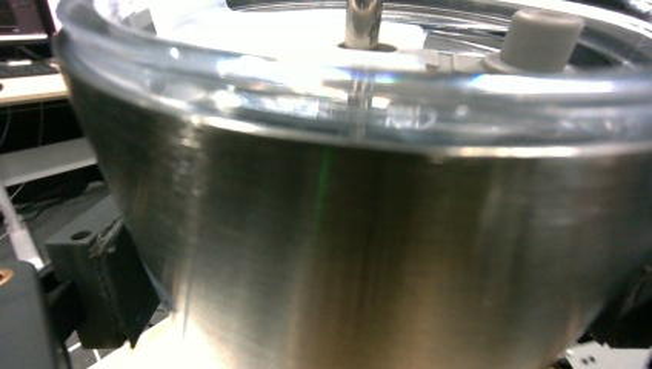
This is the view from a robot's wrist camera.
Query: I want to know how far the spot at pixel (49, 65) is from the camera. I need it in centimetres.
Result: Roughly 139.8 centimetres
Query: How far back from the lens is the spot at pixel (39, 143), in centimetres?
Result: Roughly 162.2 centimetres
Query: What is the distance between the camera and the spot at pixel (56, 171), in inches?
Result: Roughly 62.0 inches
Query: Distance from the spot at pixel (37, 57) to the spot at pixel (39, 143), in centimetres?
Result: Roughly 41.9 centimetres
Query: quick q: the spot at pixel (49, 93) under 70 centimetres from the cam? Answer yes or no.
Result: No
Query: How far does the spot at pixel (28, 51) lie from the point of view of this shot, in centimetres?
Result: Roughly 142.7 centimetres
